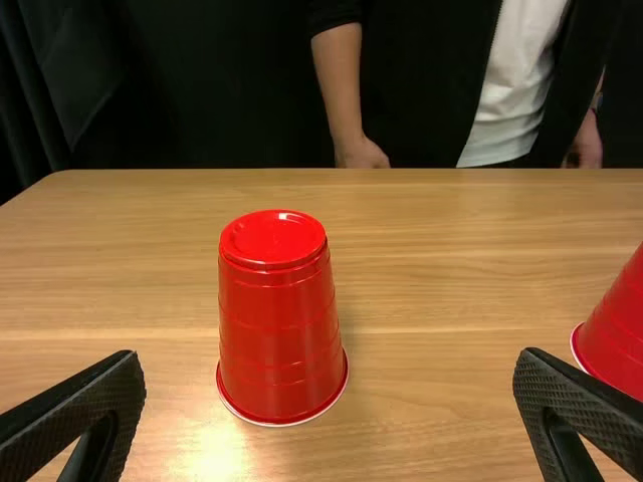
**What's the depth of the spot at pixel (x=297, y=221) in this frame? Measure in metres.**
0.241

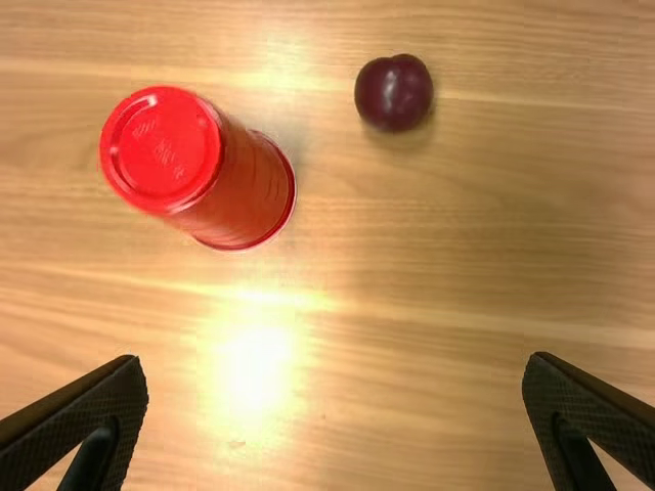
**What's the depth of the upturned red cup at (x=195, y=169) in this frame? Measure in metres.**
0.191

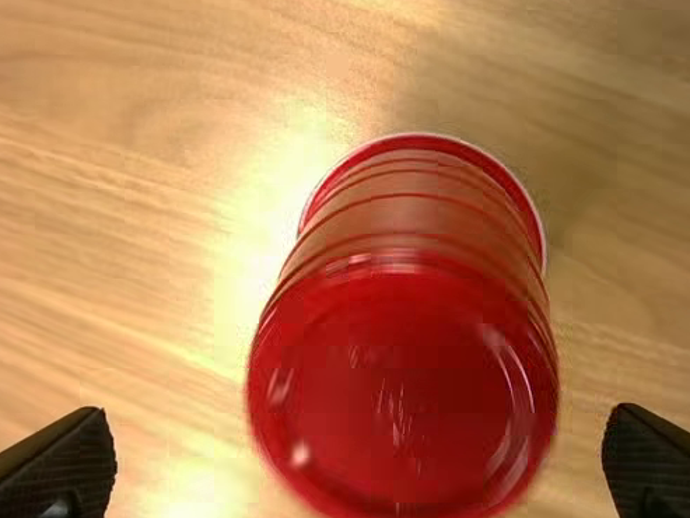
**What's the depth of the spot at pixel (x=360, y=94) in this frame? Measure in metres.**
0.199

